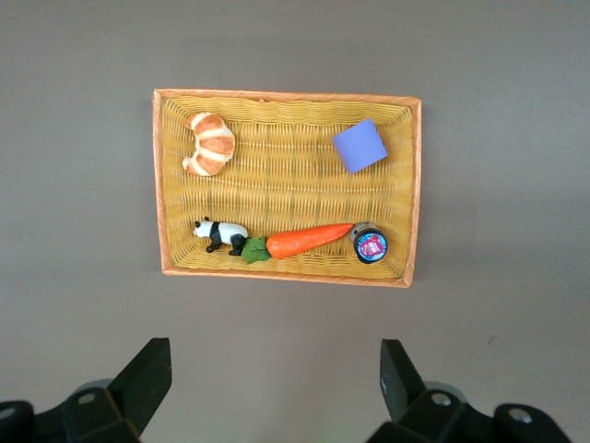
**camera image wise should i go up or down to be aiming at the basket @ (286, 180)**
Up.

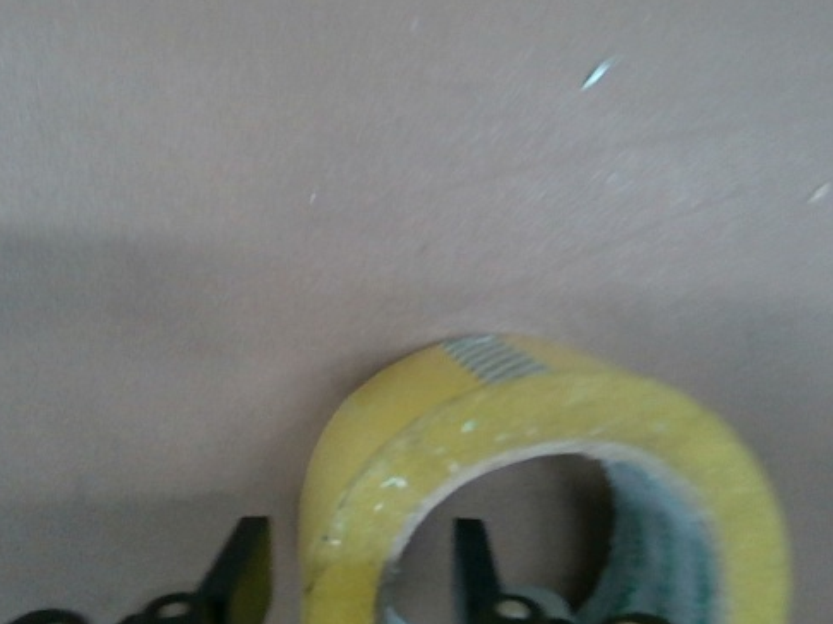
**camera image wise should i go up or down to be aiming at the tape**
Up.

